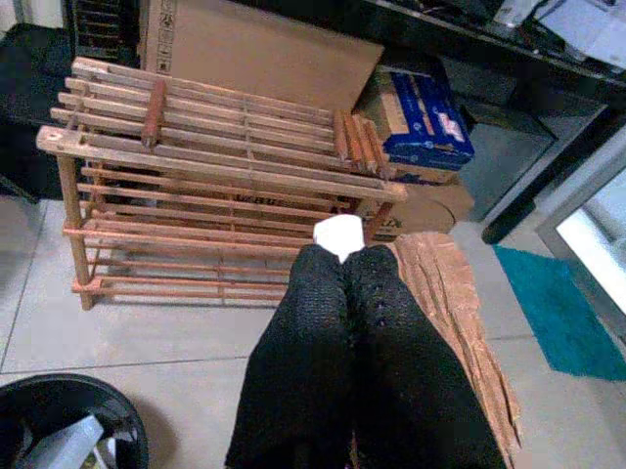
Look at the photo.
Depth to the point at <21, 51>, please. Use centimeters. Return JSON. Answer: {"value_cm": 100.8}
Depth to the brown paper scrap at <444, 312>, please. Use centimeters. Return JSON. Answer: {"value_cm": 12.1}
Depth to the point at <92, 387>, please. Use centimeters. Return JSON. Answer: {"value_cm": 59.6}
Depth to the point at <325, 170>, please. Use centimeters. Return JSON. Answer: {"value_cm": 78.0}
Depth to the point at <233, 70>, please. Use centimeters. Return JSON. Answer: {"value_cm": 82.1}
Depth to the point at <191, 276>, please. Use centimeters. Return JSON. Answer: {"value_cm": 98.3}
